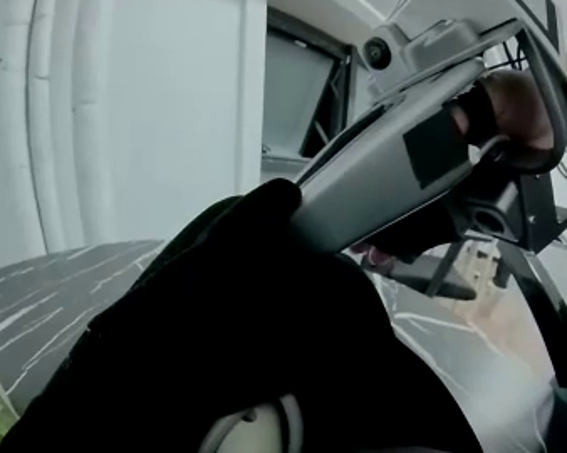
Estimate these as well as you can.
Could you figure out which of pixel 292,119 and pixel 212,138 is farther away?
pixel 292,119
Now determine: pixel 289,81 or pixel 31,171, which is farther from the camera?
pixel 289,81
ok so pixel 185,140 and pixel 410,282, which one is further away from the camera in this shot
pixel 410,282
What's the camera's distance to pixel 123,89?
around 67.8 cm
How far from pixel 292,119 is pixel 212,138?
around 105.4 cm
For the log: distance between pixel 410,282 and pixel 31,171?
around 148.8 cm
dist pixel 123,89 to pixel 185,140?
around 25.8 cm
